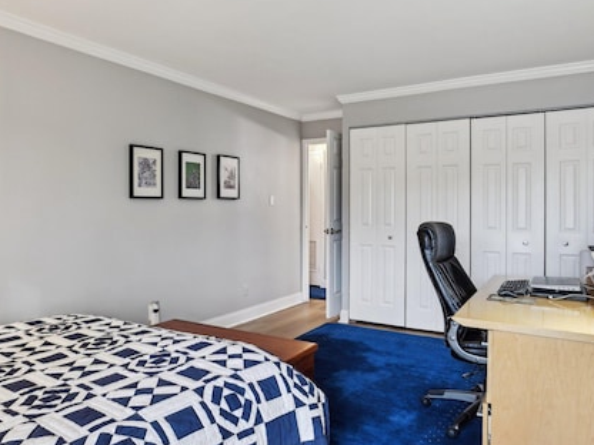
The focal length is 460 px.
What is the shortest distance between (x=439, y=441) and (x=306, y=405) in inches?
35.8

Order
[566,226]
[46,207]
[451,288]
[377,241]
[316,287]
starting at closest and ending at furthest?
1. [451,288]
2. [46,207]
3. [566,226]
4. [377,241]
5. [316,287]

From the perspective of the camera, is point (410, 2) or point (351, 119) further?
point (351, 119)

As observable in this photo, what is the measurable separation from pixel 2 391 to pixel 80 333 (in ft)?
2.48

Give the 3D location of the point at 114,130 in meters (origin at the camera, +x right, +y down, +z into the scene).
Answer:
(-1.36, -0.69, 3.45)

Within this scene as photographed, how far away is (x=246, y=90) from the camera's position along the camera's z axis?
4506 mm

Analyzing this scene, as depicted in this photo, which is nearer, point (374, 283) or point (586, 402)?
point (586, 402)

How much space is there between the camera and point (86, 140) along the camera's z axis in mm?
3258

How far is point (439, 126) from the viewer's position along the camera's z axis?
4.29 metres

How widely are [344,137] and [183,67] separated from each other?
70.7 inches

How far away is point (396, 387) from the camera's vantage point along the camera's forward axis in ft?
10.1

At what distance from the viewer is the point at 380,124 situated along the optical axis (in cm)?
459

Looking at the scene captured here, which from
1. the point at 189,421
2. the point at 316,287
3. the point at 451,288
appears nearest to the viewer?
the point at 189,421

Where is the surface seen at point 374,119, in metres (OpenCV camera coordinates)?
(0.78, -1.04, 4.62)

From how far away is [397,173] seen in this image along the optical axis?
451cm

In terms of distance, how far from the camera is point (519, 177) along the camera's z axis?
3977 mm

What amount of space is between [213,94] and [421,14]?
221 cm

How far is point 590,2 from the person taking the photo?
8.53 feet

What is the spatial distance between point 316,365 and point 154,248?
1595 mm

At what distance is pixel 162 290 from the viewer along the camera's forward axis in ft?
12.6

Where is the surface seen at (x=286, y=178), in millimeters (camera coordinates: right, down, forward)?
(-126, -513, 5417)

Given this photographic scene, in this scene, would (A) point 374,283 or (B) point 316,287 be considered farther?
(B) point 316,287

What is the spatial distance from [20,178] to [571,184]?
13.3 ft
